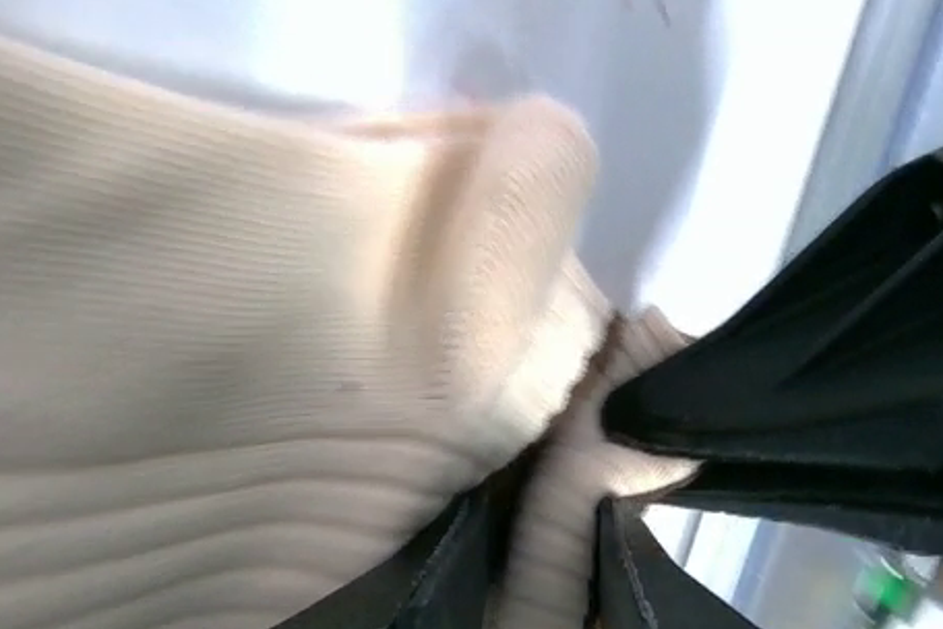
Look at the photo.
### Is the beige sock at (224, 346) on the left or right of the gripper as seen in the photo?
Left.

